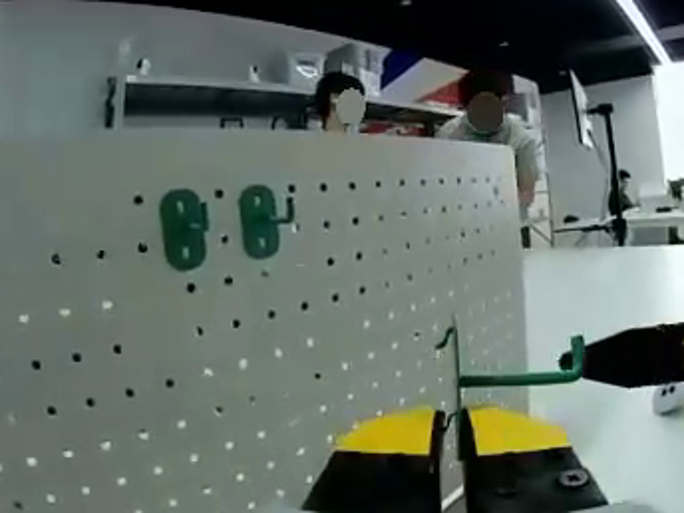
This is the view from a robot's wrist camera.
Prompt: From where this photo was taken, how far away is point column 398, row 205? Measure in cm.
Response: The camera sees point column 398, row 205 at a depth of 33.4 centimeters.

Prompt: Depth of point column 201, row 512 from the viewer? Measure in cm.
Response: Looking through the camera, point column 201, row 512 is about 23.1 centimeters away.

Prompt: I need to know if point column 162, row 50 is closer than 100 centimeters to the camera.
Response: No.

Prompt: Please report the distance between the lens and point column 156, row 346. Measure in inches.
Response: Seen from the camera, point column 156, row 346 lies at a depth of 8.7 inches.

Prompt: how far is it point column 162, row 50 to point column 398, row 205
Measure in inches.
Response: In the real scene, point column 162, row 50 and point column 398, row 205 are separated by 107.9 inches, point to point.

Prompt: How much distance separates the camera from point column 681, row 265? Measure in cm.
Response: The z-distance from the camera to point column 681, row 265 is 111.2 centimeters.

